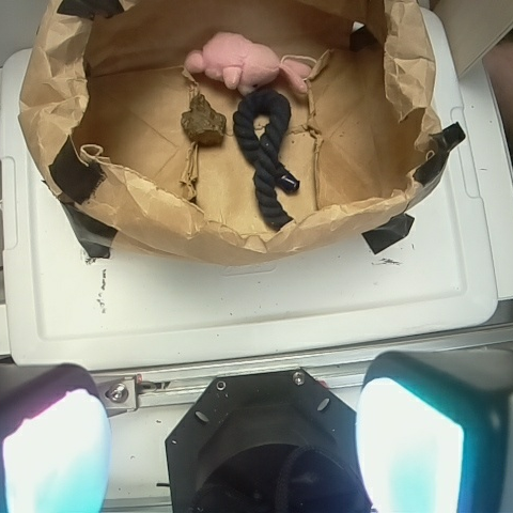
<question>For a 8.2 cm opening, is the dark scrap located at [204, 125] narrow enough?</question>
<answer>Yep</answer>
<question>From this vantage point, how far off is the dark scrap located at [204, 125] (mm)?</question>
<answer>269 mm</answer>
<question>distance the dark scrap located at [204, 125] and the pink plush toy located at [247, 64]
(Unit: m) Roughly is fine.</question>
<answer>0.06 m</answer>
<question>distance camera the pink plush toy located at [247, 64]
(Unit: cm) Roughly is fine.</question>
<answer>27 cm</answer>
